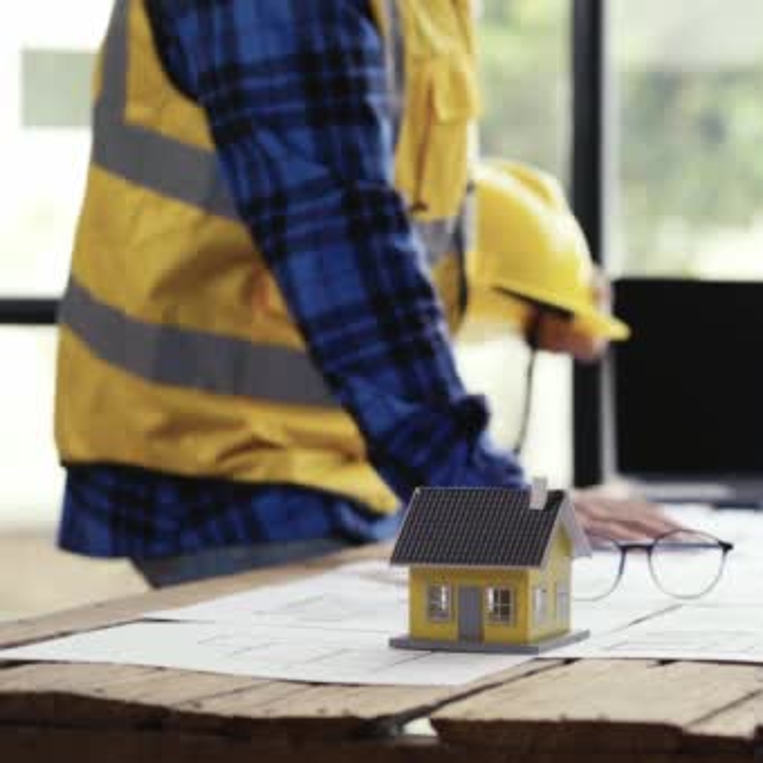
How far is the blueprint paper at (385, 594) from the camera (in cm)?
229.8
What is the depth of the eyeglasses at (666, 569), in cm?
250.4
